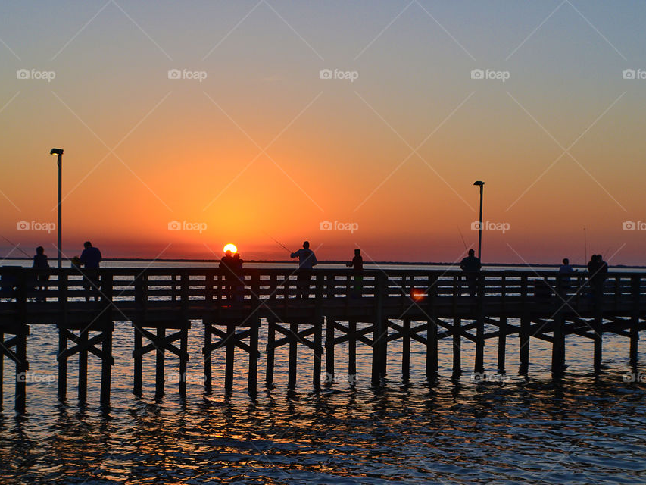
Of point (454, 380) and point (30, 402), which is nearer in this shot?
point (30, 402)

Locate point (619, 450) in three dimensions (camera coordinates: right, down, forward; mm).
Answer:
(6181, 4341, 15349)

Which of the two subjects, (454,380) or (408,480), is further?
(454,380)

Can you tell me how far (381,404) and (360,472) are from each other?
22.4 ft

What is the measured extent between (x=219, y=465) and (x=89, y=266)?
8762 mm

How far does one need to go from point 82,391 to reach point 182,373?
2.56 m

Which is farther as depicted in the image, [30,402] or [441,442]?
[30,402]

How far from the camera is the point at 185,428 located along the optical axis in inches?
653

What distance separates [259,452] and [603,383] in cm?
1448

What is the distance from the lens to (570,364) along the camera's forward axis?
29.8 m

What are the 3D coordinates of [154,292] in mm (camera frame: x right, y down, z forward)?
(-4214, 1240, 18366)

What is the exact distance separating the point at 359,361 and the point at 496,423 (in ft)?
41.8

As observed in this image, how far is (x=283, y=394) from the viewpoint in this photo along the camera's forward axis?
21.2 metres

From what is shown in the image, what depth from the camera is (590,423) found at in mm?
17833

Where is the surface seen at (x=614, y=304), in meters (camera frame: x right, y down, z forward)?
(10.84, 2.30, 27.34)

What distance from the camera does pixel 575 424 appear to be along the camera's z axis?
1772cm

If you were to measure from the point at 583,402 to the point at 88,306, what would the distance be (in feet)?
45.1

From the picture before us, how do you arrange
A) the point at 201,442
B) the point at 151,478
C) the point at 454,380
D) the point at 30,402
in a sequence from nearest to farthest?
the point at 151,478
the point at 201,442
the point at 30,402
the point at 454,380

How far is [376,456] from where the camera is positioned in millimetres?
14420

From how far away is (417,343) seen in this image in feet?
134

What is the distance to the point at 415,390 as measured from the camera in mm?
22355

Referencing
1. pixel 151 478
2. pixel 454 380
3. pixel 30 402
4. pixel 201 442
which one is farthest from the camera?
pixel 454 380

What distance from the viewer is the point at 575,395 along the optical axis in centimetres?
2191
